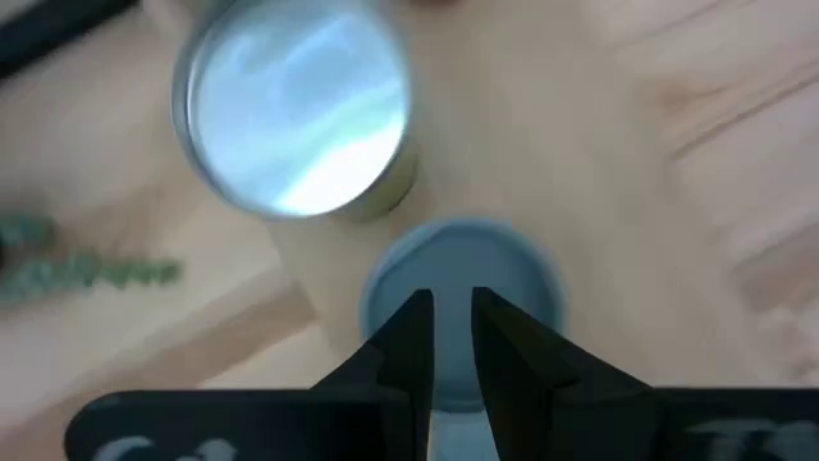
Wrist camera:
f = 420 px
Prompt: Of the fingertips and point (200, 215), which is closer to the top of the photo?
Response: Point (200, 215).

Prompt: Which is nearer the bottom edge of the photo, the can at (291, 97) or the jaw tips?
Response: The jaw tips.

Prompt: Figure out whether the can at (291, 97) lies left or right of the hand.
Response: Left.

